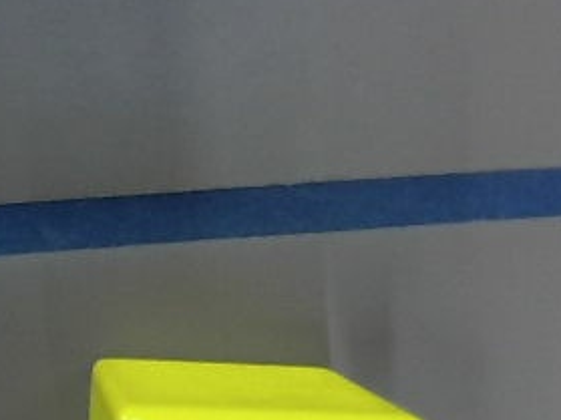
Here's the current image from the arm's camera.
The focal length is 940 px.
camera-to-point at column 505, row 49 distance: 20.7 cm
straight-line distance the point at column 505, row 49 to the point at column 264, row 35: 5.1 cm
est. distance the point at column 294, row 203 to the point at column 266, row 262: 1.3 cm
the point at column 175, row 328 depth estimate: 19.2 cm
depth at the point at column 264, row 35: 19.4 cm
camera depth of the point at column 471, row 91: 20.5 cm
